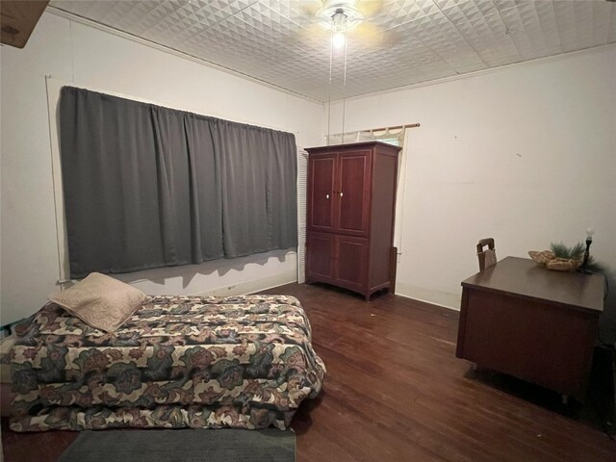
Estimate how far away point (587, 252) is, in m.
2.521
